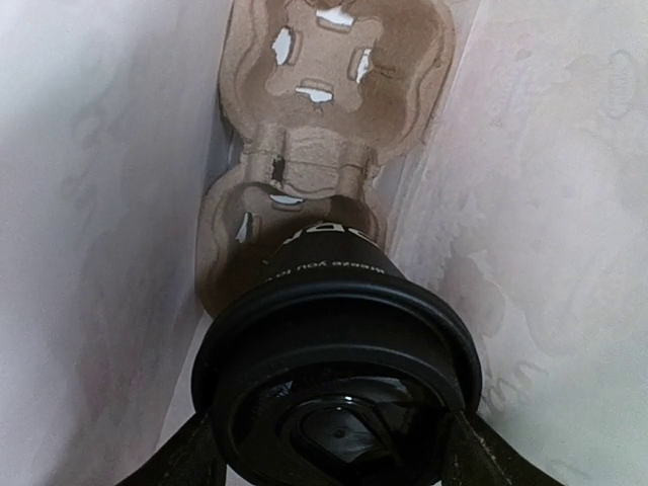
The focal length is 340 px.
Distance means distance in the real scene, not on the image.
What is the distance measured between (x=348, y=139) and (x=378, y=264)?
68 mm

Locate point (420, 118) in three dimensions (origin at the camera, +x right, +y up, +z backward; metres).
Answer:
(0.041, 0.054, -0.142)

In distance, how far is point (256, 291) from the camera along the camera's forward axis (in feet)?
0.275

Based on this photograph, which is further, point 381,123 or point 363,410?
point 381,123

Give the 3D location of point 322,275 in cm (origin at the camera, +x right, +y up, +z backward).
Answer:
(-0.2, -0.9, -8.4)

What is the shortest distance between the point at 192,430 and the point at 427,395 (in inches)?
2.35

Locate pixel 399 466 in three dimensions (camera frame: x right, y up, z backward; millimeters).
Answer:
(20, -65, -83)

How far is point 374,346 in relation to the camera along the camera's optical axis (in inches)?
2.79

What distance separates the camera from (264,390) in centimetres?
7.6

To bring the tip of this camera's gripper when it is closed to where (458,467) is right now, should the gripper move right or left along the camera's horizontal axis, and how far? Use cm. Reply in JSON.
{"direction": "right", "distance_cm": 3.2}

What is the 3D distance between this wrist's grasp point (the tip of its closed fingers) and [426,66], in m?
0.142

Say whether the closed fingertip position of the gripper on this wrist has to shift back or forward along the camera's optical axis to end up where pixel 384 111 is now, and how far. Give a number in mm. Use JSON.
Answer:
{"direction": "forward", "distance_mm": 51}

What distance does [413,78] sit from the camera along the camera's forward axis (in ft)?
0.442

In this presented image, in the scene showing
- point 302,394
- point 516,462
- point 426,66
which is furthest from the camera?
point 426,66

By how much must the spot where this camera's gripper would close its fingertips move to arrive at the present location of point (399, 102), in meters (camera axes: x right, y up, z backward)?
(0.029, 0.115, -0.048)

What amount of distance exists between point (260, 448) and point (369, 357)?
1.67 inches

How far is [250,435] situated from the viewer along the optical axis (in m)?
0.079

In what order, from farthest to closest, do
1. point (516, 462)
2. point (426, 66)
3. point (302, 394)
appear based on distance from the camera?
point (426, 66), point (302, 394), point (516, 462)

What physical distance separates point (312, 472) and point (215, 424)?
0.032 m

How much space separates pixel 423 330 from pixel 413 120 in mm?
97

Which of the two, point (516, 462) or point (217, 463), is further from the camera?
point (217, 463)

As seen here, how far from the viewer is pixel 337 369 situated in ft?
0.243

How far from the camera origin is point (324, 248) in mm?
116

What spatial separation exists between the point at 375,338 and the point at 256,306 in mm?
30

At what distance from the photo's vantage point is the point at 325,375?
0.244ft

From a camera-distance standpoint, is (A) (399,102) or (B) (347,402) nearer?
(B) (347,402)

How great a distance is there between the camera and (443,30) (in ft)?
0.406
